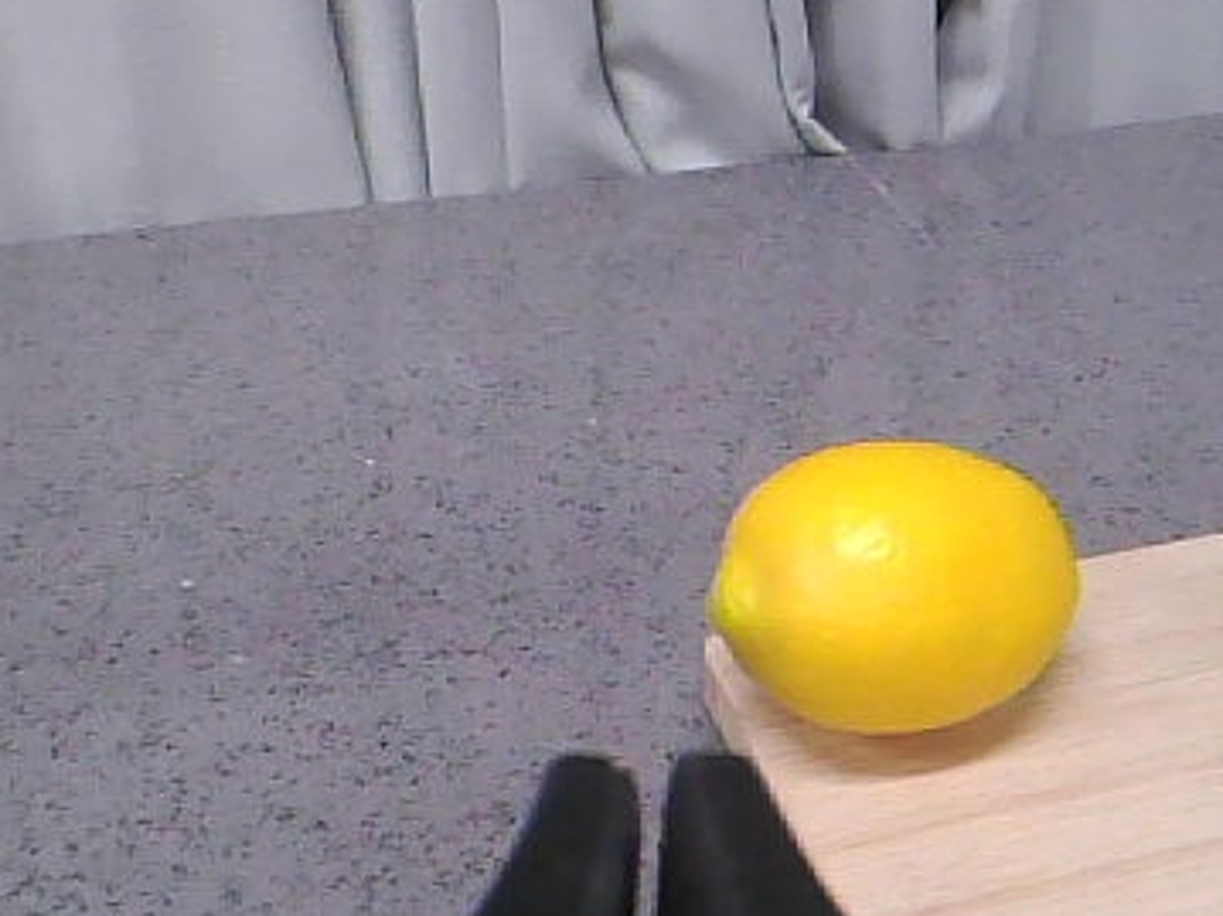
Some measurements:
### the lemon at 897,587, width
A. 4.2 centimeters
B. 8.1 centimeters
B

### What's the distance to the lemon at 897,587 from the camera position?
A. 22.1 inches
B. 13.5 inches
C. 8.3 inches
B

